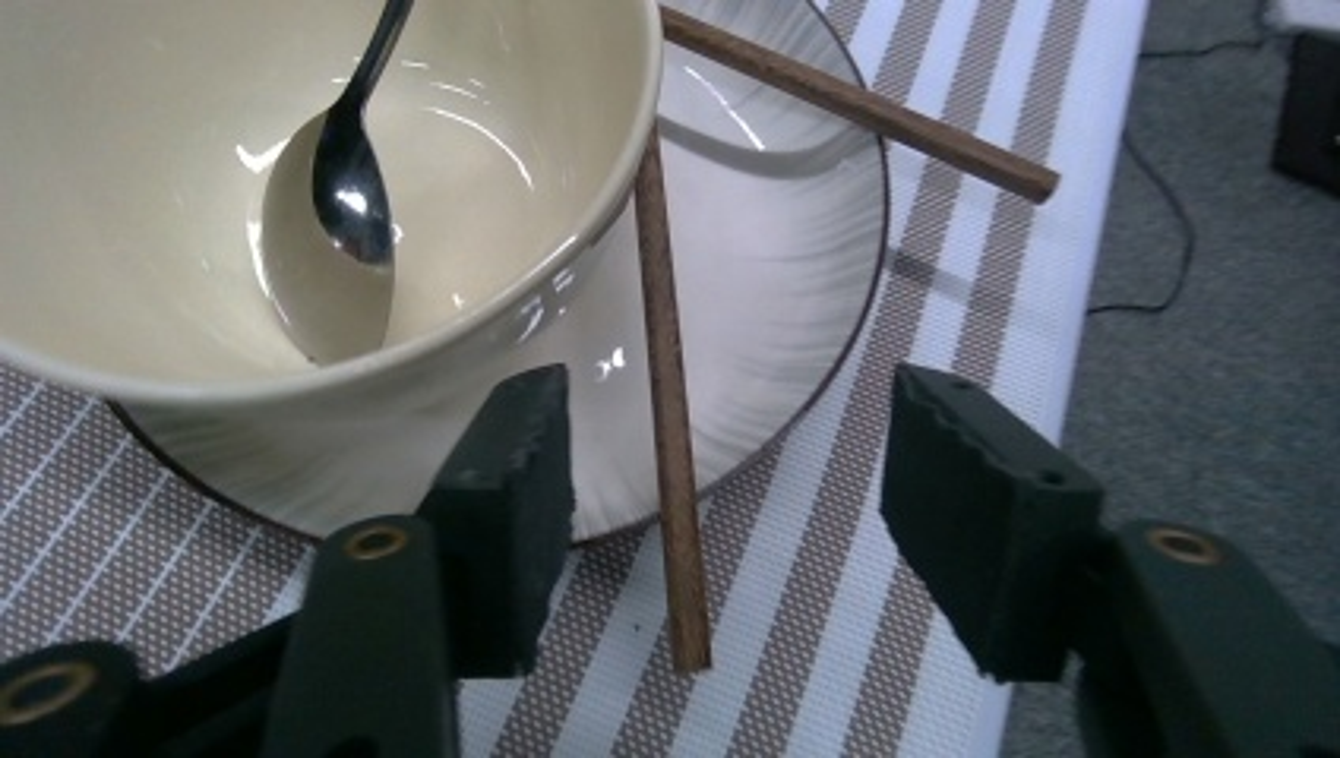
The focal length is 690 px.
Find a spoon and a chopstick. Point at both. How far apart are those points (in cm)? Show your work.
Spoon: at (327, 235), depth ≈ 13.4 cm
Chopstick: at (927, 134), depth ≈ 15.5 cm
Gap in the image plane ≈ 12.9 cm
Depth gap = 15.5 − 13.4 = 2.1 cm
Distance = √(gap in the image plane² + depth gap²) = √(12.9² + 2.1²) = 13.1 cm
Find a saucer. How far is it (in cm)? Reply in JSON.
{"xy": [775, 168], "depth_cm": 18.1}
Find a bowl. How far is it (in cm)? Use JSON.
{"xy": [159, 90], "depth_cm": 14.1}
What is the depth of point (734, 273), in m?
0.172
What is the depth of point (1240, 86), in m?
1.092
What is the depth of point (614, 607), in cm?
15.2
